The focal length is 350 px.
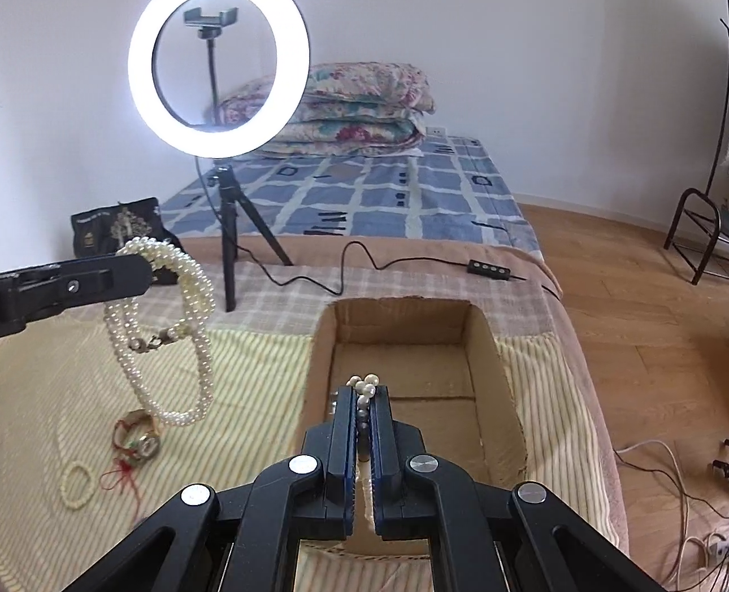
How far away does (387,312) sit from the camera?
15.25 inches

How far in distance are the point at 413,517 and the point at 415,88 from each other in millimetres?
1130

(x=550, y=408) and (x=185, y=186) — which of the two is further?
(x=185, y=186)

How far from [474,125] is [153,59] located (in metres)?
1.423

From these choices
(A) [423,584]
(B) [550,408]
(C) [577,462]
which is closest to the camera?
(A) [423,584]

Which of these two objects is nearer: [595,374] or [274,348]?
[274,348]

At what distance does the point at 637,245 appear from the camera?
129.3 cm

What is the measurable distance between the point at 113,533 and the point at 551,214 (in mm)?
1840

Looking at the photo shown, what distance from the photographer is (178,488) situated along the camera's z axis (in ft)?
0.853

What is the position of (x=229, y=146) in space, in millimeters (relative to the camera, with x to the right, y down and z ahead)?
(-170, -190, 389)

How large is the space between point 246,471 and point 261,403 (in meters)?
0.081

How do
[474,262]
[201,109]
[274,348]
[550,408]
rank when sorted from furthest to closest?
[201,109], [474,262], [274,348], [550,408]

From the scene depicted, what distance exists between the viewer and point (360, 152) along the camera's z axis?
110.7cm

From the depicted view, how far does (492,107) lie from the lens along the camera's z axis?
1.332 m

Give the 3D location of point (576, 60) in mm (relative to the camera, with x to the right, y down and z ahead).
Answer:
(948, -1065, 1071)

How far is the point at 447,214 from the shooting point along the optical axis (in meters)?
0.728

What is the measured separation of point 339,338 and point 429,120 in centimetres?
137.8

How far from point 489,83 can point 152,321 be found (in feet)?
5.063

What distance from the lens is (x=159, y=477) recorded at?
267 mm

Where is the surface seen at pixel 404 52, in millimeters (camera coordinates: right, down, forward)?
(175, -1066, 1248)

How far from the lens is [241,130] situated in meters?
0.371

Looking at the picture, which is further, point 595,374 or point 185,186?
point 185,186

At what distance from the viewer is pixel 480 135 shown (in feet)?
4.684
